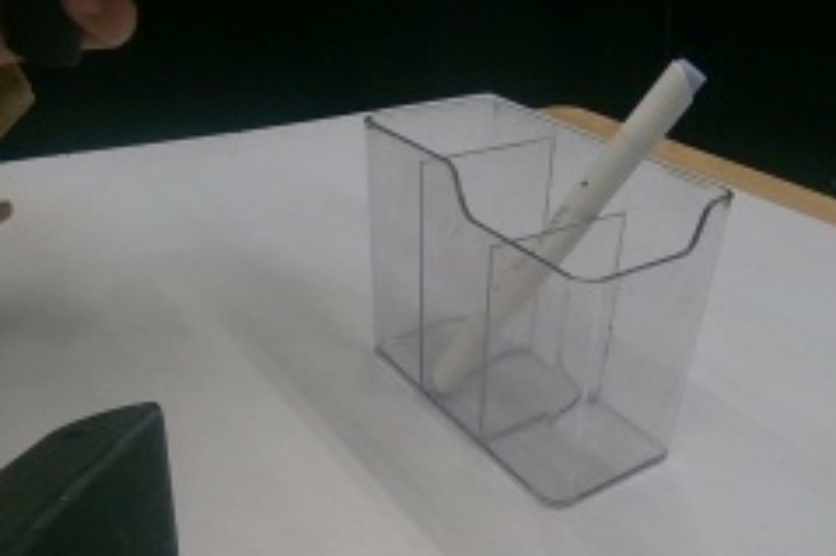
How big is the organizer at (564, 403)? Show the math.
Physical span ≈ 12.3 cm
Edges: (477, 442), (559, 123)
Span in the image = √((559 − 477)² + (442 − 123)²) = 329 px
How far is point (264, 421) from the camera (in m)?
0.296
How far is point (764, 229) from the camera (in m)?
0.474
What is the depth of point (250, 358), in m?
0.335
